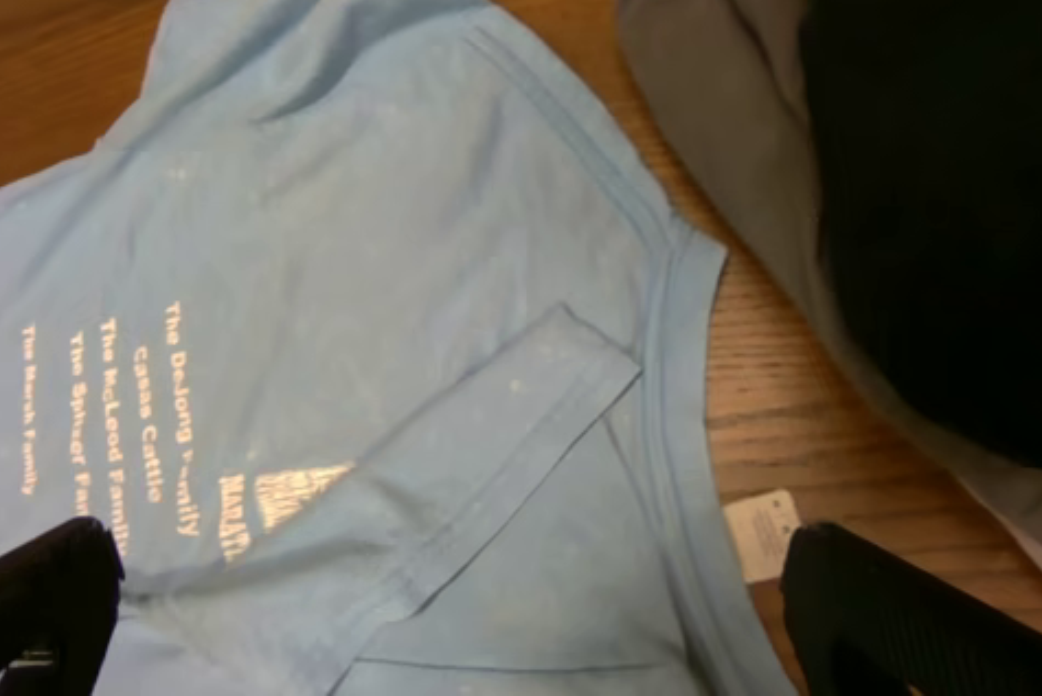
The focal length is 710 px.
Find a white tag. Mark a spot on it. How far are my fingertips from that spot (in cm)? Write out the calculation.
Where the fingertips would meet: pixel (448, 559), depth ≈ 9.5 cm
White tag: pixel (760, 519), depth ≈ 24.4 cm
Forward = object depth - fingertip depth = 24.4 - 9.5 = 14.9 cm
Right of the fingertips ≈ 10.7 cm
Down from the fingertips ≈ 4.1 cm
Straight-line distance = √(forward² + right² + down²) = √(14.9² + 10.7² + 4.1²) = 18.8 cm
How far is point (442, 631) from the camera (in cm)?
26.7
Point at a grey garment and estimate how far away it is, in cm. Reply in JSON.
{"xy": [711, 3], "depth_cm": 24.3}
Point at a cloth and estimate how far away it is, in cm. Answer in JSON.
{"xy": [303, 337], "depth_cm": 32.1}
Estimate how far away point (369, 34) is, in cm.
33.9
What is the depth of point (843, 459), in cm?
24.1
